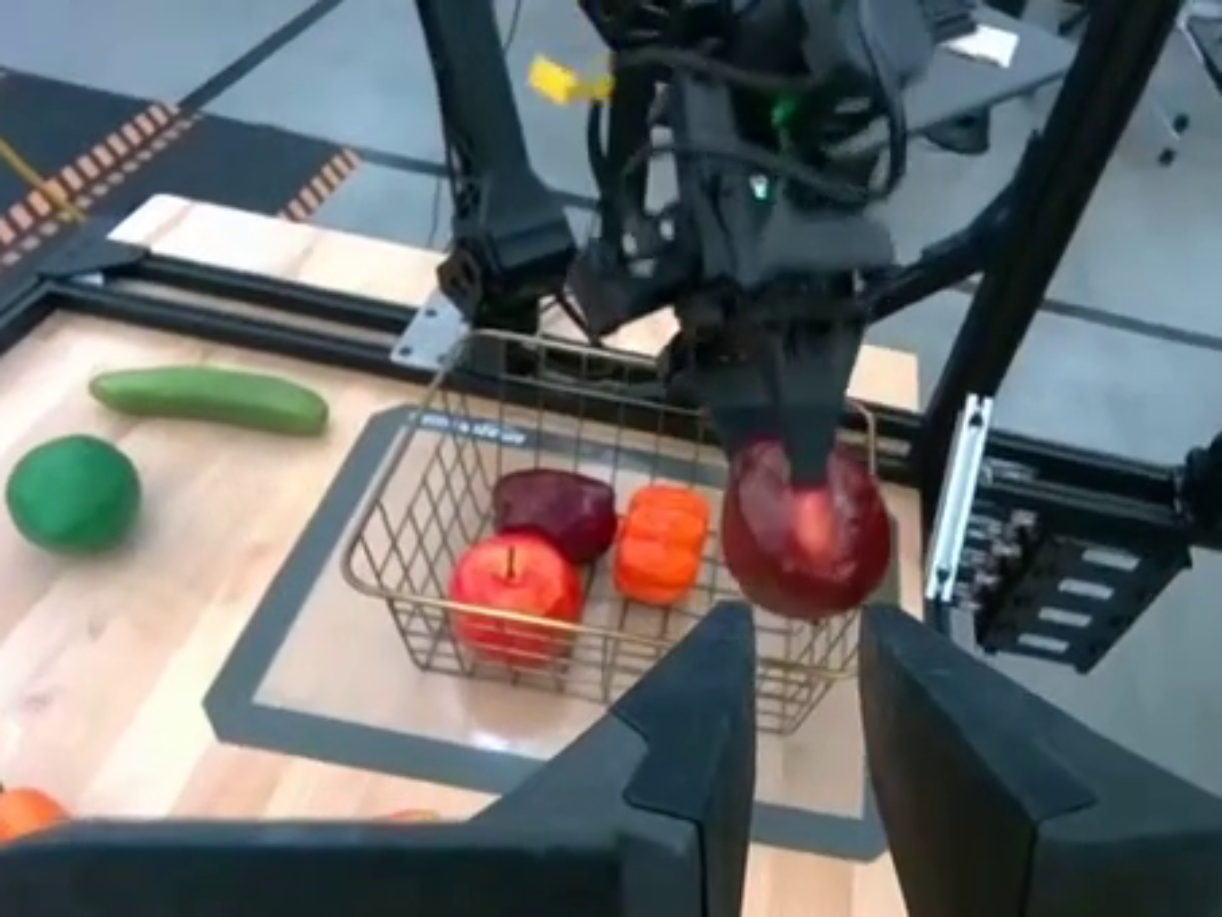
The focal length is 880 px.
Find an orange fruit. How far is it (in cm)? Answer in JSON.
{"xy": [659, 540], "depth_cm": 55.5}
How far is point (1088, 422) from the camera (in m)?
2.21
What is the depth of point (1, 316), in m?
0.66
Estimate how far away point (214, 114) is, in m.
2.50
